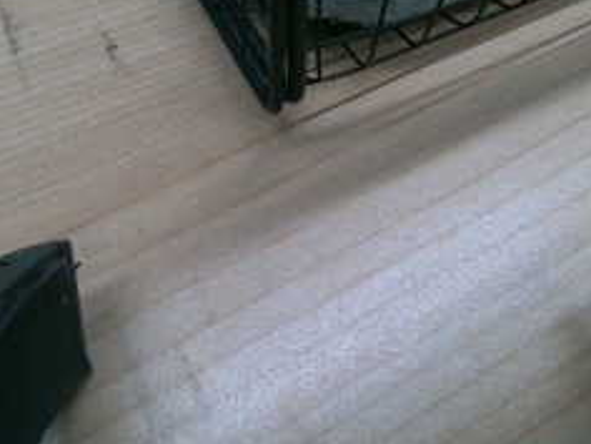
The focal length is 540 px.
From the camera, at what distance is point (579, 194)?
0.371 ft

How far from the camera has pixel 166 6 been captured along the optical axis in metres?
0.14

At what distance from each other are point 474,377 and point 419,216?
3.3 centimetres

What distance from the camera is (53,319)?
0.07 m

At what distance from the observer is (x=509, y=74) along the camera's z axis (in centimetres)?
12.8

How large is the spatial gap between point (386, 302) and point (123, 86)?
3.01 inches

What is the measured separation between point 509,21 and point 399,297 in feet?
0.26

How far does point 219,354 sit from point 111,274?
0.03 m

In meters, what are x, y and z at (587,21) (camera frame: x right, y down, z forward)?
(0.072, -0.050, 0.136)

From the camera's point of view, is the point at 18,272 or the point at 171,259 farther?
the point at 171,259

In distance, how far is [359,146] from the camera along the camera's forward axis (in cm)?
11.8

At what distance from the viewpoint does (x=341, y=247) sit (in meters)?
0.11

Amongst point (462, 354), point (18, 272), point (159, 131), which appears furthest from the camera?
point (159, 131)

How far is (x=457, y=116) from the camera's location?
0.399 feet

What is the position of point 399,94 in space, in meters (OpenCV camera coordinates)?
(0.024, -0.029, 0.124)

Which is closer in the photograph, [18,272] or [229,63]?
[18,272]

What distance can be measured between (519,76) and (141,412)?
10.9 cm

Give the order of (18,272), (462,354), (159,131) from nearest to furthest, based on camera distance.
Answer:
(18,272) < (462,354) < (159,131)

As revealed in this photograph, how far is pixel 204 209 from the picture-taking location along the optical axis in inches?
4.34

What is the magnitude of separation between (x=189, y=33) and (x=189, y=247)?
2.25 inches

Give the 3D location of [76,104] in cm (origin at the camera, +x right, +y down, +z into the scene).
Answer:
(-5.0, -2.7, 12.2)

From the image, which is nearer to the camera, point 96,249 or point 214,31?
point 96,249

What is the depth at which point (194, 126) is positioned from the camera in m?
0.12
